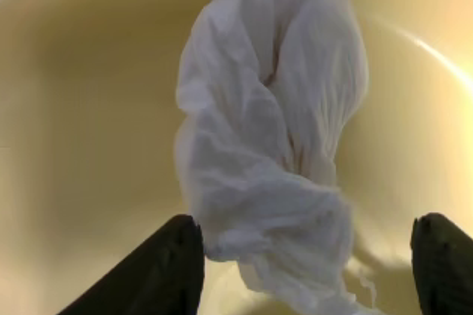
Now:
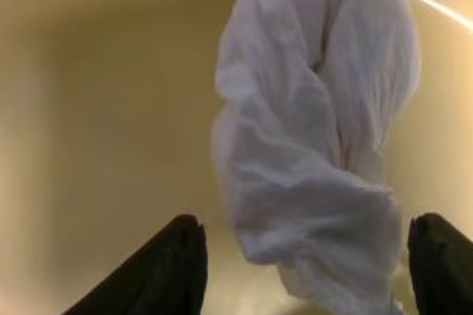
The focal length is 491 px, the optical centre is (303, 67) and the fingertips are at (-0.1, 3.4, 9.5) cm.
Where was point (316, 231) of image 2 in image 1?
[271, 229]
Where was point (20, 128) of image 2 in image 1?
[11, 127]
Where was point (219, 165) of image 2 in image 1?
[181, 170]
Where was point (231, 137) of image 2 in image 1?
[190, 146]
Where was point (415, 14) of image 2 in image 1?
[361, 29]
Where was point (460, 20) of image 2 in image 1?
[404, 33]
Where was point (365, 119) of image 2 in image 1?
[313, 127]
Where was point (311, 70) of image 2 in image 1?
[262, 84]
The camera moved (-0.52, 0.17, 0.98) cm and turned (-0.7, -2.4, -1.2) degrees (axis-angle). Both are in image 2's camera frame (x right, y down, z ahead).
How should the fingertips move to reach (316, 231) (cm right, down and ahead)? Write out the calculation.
Match in image 1: (271, 229)
Lens distortion: small
Corrected for the turn = (271, 229) rotated by (0.7, 2.4, 1.2) degrees = (288, 222)
Disparity in x = 288 - 316 = -28 px
Pixels from centre = 288 - 303 = -15 px
Depth = (focal length · move right - pixels from centre · move ahead) / disparity = (491 · (-0.52) - (-15) · 0.98) / (-28) = (-255.32 - (-14.7)) / (-28) = -240.62 / (-28) = 8.6 cm
Right of the camera = (x - centre x) · depth / focal length = (316 - 303) · 8.6 / 491 = 0.2 cm
Down from the camera = (y - centre y) · depth / focal length = (231 - 67) · 8.6 / 491 = 2.9 cm
Offset = (right, down, depth) - fingertips = (0.2, 2.9, 8.6) - (-0.1, 3.4, 9.5) = (0.3, -0.5, -0.9) cm
Between the fingers? yes
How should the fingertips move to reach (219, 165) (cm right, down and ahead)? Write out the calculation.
Match in image 1: (181, 170)
Lens distortion: small
Corrected for the turn = (181, 170) rotated by (0.7, 2.4, 1.2) degrees = (201, 160)
Disparity in x = 201 - 219 = -18 px
Pixels from centre = 201 - 303 = -102 px
Depth = (focal length · move right - pixels from centre · move ahead) / disparity = (491 · (-0.52) - (-102) · 0.98) / (-18) = (-255.32 - (-99.96)) / (-18) = -155.36 / (-18) = 8.6 cm
Right of the camera = (x - centre x) · depth / focal length = (219 - 303) · 8.6 / 491 = -1.5 cm
Down from the camera = (y - centre y) · depth / focal length = (165 - 67) · 8.6 / 491 = 1.7 cm
Offset = (right, down, depth) - fingertips = (-1.5, 1.7, 8.6) - (-0.1, 3.4, 9.5) = (-1.4, -1.7, -0.9) cm
Between the fingers? no
